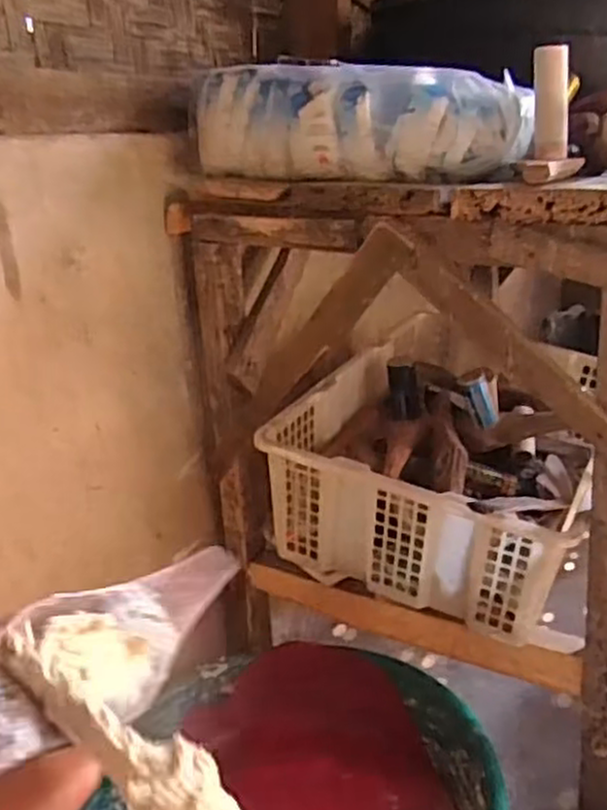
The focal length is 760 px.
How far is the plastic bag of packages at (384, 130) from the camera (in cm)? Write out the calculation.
Opposite edges: (193, 119), (533, 125)
True size parallel to the image plane ≈ 36.8 cm
Apparent size = √((533 - 193)² + (125 - 119)²) = 340 px
Distance = focal length · true size / apparent size = 760 · 36.8 / 340 = 82.3 cm
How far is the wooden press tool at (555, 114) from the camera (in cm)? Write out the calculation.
Opposite edges: (536, 48), (555, 182)
True size parallel to the image plane ≈ 13.5 cm
Apparent size = √((555 - 536)² + (182 - 48)²) = 135 px
Distance = focal length · true size / apparent size = 760 · 13.5 / 135 = 76.0 cm
